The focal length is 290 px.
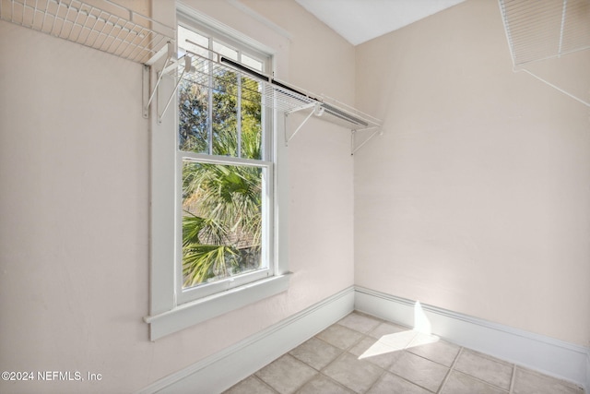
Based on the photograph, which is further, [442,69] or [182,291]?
[442,69]

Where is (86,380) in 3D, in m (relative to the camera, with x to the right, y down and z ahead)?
(-0.83, 0.73, 1.13)

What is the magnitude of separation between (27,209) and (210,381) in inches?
46.2

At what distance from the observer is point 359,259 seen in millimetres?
2604

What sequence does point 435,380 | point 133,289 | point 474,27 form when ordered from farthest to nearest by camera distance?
point 474,27 → point 435,380 → point 133,289

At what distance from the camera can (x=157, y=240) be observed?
1.31 m

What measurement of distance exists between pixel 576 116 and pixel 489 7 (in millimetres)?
923

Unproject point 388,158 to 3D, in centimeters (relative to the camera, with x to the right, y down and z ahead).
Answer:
(79, -33, 242)

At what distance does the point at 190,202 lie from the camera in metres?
1.50

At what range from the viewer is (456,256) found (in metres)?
2.09

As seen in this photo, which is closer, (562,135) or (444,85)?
(562,135)

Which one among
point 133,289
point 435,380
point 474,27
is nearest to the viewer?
point 133,289

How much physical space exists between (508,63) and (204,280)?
234cm

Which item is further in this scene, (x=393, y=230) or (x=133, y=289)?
(x=393, y=230)

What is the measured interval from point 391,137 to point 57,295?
2.33 metres

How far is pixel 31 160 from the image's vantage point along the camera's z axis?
1017 millimetres

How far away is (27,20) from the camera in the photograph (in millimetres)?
998

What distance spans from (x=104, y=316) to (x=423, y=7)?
275cm

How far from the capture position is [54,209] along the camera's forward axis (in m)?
1.06

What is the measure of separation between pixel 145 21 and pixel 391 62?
190 cm

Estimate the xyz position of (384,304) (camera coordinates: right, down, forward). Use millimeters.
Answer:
(770, 916, 2443)

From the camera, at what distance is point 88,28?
101cm

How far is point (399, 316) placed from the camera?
236 cm
